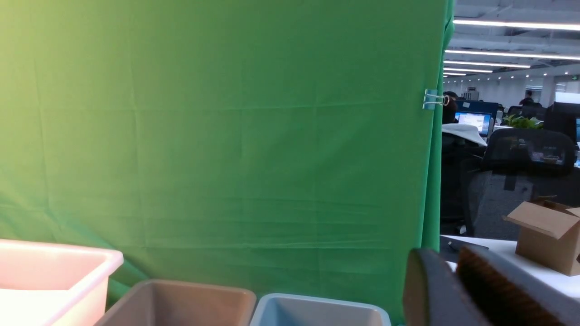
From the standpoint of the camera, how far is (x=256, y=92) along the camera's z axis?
68.7 centimetres

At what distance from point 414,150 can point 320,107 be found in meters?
0.172

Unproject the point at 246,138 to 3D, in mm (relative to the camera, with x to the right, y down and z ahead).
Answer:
(-89, -56, 708)

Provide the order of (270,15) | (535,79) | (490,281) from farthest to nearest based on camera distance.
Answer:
1. (535,79)
2. (270,15)
3. (490,281)

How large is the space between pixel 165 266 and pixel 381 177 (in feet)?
1.436

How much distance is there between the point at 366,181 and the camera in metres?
0.706

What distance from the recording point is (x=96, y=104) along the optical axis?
0.718 m

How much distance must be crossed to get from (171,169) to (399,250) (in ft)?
1.412

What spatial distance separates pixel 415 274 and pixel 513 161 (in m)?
1.999

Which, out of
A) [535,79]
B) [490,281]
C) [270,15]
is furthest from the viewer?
[535,79]

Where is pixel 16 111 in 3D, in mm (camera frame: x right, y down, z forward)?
(-505, -106, 737)

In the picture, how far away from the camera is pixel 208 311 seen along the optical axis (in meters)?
0.764

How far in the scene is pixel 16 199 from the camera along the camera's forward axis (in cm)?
78.2

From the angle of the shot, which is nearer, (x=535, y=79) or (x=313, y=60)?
(x=313, y=60)

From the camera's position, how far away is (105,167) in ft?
2.445

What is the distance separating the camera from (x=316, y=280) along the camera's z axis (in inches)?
29.93

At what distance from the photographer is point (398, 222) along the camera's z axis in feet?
2.353

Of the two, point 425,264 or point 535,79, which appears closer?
point 425,264

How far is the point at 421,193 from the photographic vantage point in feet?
2.298

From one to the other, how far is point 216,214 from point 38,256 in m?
0.342

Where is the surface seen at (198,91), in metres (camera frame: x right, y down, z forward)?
(-0.168, -0.133, 0.695)

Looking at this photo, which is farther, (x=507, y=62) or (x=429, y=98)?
(x=507, y=62)

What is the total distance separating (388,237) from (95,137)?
1.801 ft
